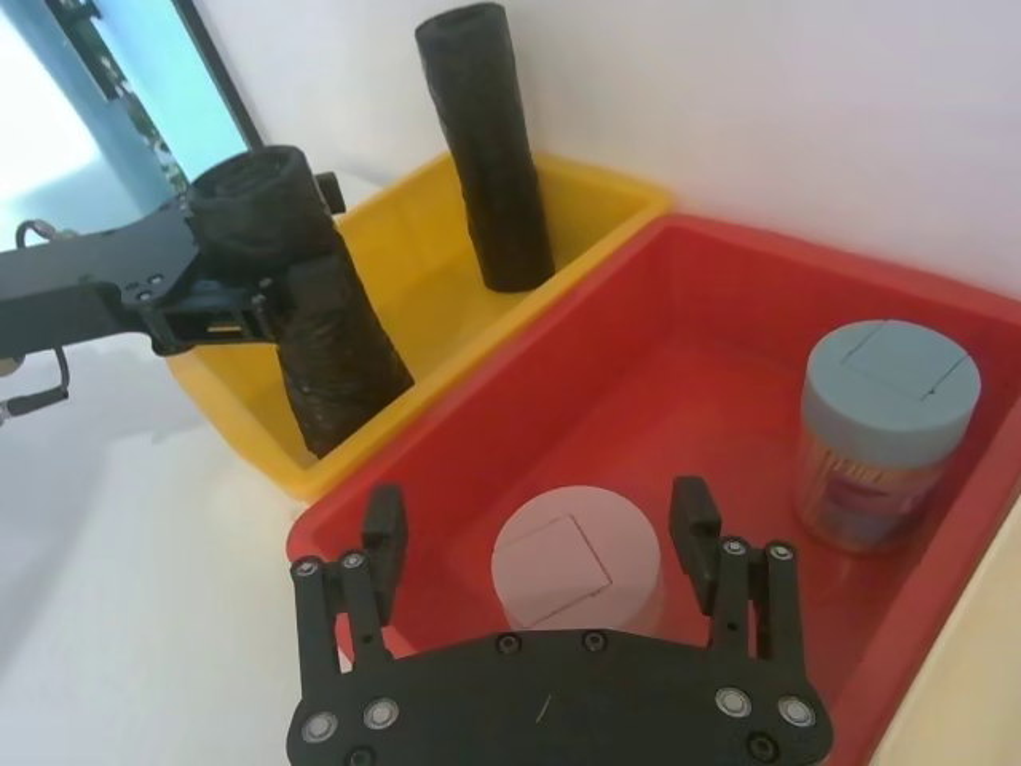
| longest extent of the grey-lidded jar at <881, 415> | 0.087 m |
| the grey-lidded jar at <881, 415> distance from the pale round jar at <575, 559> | 0.103 m |
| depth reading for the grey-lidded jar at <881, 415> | 0.189 m |
